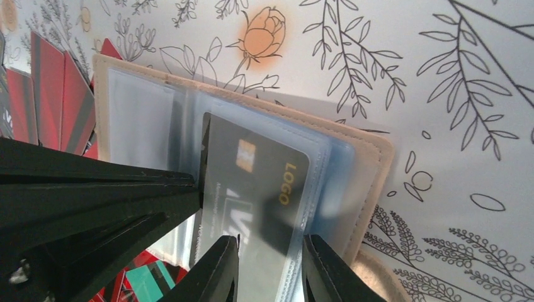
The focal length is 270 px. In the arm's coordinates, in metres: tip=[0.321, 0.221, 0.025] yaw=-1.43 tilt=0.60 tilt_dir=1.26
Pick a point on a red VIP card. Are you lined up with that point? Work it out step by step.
Red VIP card: pixel (47, 56)
Going straight down, the gripper lands at: (284, 240)
Offset right in the image ≈ -0.198 m
Offset up in the image ≈ 0.085 m
Image right, in the arm's axes = (cos(yaw), sin(yaw)) = (cos(-1.43), sin(-1.43)) = (0.140, -0.990)
Image up, in the arm's axes = (-sin(yaw), cos(yaw)) = (0.990, 0.140)
Move = offset right × image right + offset up × image up = -0.198 × (0.140, -0.990) + 0.085 × (0.990, 0.140) = (0.056, 0.208) m
New position = tip + move = (0.321, 0.221) + (0.056, 0.208) = (0.377, 0.429) m
Distance to move = √(0.056² + 0.208²) = 0.215 m
Lined up (within 0.02 m)? 0.215 ≥ 0.02, so no
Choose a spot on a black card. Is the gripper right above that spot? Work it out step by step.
Black card: pixel (256, 168)
Going straight down, the gripper lands at: (284, 240)
Offset right in the image ≈ -0.012 m
Offset up in the image ≈ 0.026 m
Image right, in the arm's axes = (cos(yaw), sin(yaw)) = (cos(-1.43), sin(-1.43)) = (0.140, -0.990)
Image up, in the arm's axes = (-sin(yaw), cos(yaw)) = (0.990, 0.140)
Move = offset right × image right + offset up × image up = -0.012 × (0.140, -0.990) + 0.026 × (0.990, 0.140) = (0.024, 0.016) m
New position = tip + move = (0.321, 0.221) + (0.024, 0.016) = (0.345, 0.237) m
Distance to move = √(0.024² + 0.016²) = 0.029 m
Lined up (within 0.02 m)? 0.029 ≥ 0.02, so no
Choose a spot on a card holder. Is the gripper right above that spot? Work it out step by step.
Card holder: pixel (171, 95)
Going straight down, the gripper lands at: (284, 240)
Offset right in the image ≈ -0.058 m
Offset up in the image ≈ 0.054 m
Image right, in the arm's axes = (cos(yaw), sin(yaw)) = (cos(-1.43), sin(-1.43)) = (0.140, -0.990)
Image up, in the arm's axes = (-sin(yaw), cos(yaw)) = (0.990, 0.140)
Move = offset right × image right + offset up × image up = -0.058 × (0.140, -0.990) + 0.054 × (0.990, 0.140) = (0.045, 0.065) m
New position = tip + move = (0.321, 0.221) + (0.045, 0.065) = (0.366, 0.286) m
Distance to move = √(0.045² + 0.065²) = 0.079 m
Lined up (within 0.02 m)? 0.079 ≥ 0.02, so no
